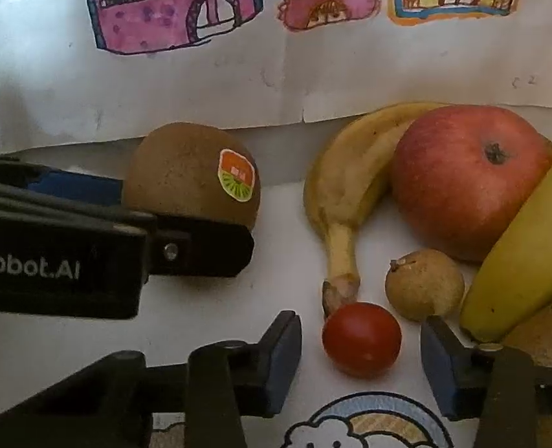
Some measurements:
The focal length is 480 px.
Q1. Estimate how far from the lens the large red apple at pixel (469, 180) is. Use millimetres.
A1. 170 millimetres.

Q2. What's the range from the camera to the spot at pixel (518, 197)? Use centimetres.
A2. 16 centimetres.

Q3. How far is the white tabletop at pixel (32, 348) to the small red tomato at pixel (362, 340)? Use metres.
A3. 0.13 metres.

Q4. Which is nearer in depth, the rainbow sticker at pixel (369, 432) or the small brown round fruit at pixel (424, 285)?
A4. The rainbow sticker.

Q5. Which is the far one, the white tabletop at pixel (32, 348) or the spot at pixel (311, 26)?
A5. The spot at pixel (311, 26).

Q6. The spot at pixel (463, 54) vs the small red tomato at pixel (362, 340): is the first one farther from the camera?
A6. Yes.

